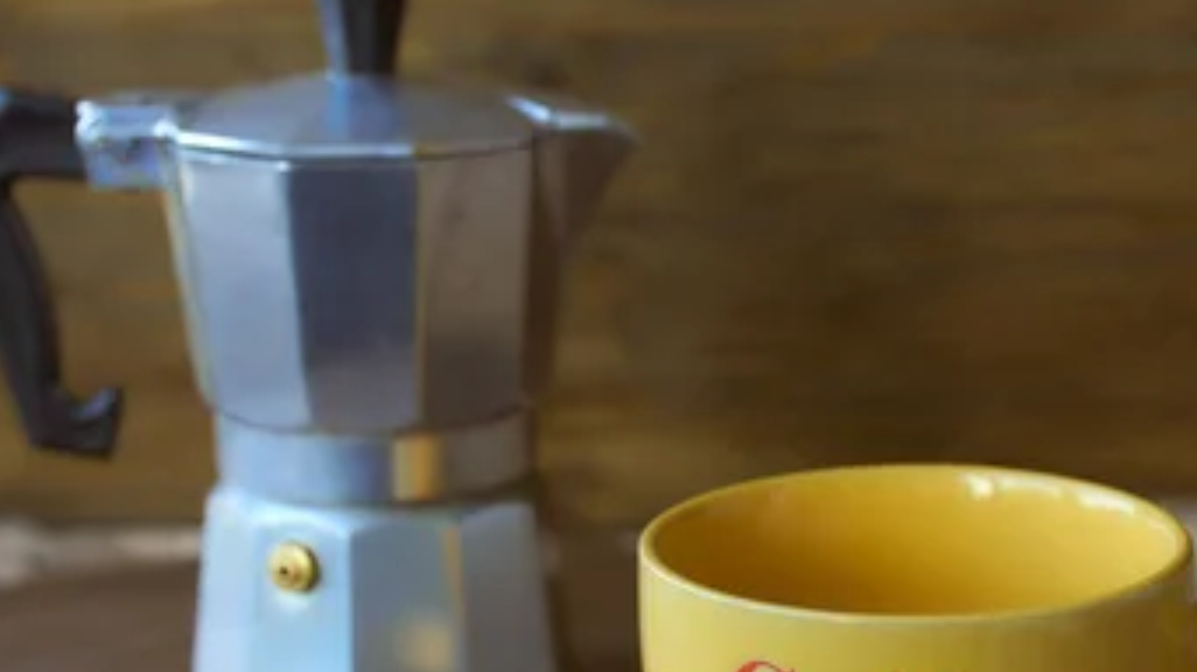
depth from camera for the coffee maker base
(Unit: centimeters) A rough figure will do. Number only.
81
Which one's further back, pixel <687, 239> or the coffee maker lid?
pixel <687, 239>
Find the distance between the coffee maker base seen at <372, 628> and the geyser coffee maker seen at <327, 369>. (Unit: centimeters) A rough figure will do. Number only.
5
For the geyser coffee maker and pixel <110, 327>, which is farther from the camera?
pixel <110, 327>
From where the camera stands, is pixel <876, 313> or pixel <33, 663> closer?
pixel <33, 663>
